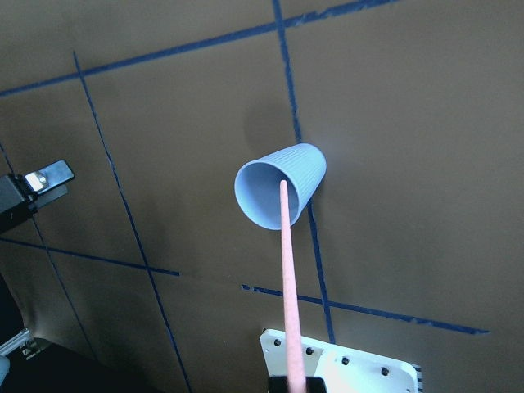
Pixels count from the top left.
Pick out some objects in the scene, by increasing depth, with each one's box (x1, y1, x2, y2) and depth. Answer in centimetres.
light blue cup: [234, 143, 327, 230]; 45.7 cm
white metal plate: [260, 329, 418, 393]; 58.2 cm

